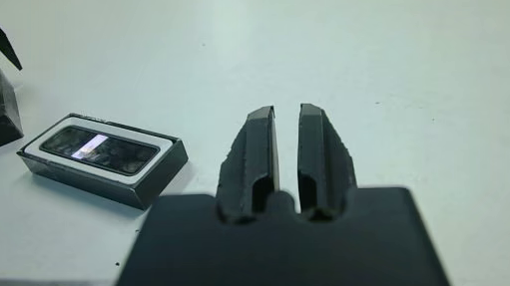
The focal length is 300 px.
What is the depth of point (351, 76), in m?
0.31
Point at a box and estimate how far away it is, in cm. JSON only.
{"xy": [135, 188], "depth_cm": 17.9}
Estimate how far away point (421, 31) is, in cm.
39.1
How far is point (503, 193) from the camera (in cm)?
19.2
